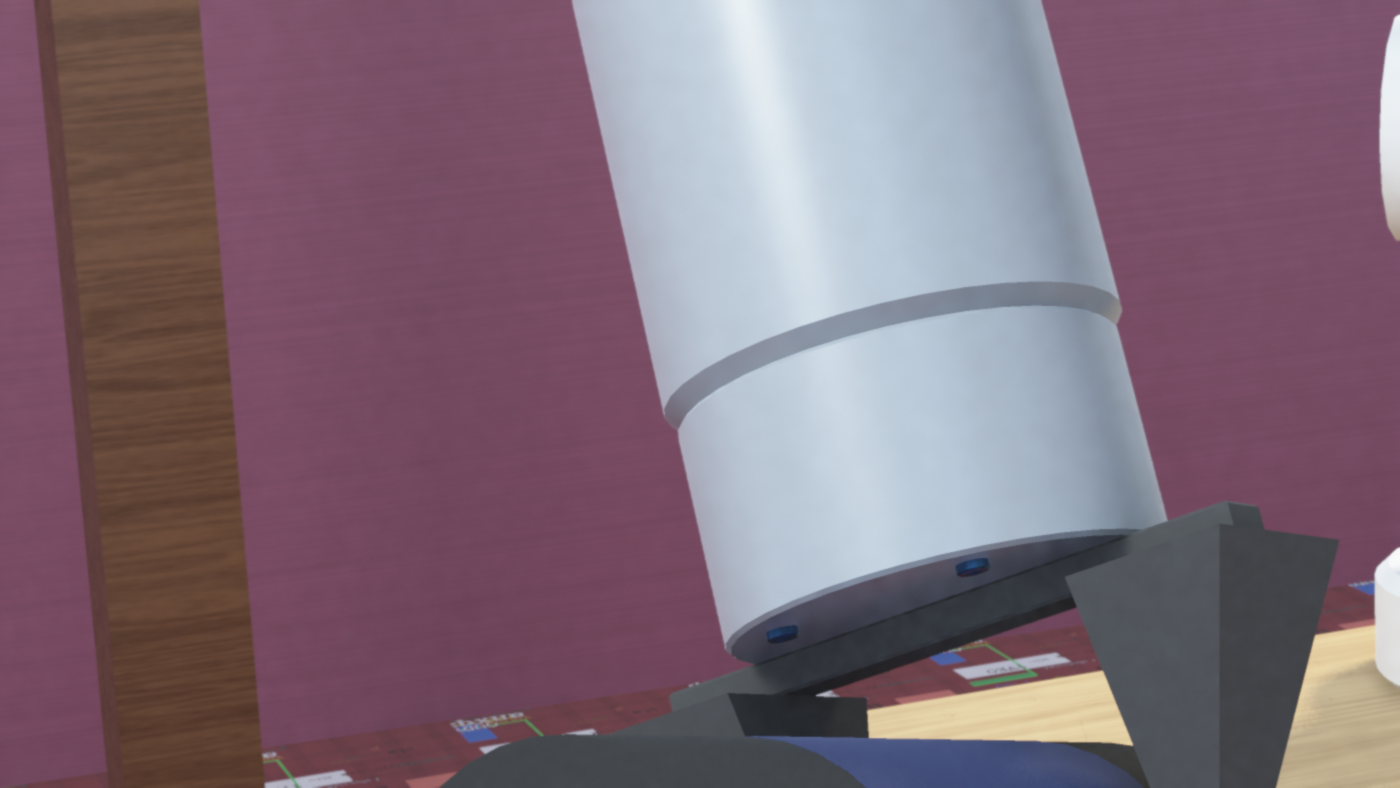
How much farther point (1185, 324) is than point (197, 702) from the camera: 1.19 m.
Measured from the camera, the closer of point (589, 750) and point (1081, 131) is point (589, 750).
The picture puts point (296, 203) at a depth of 3.36 m.
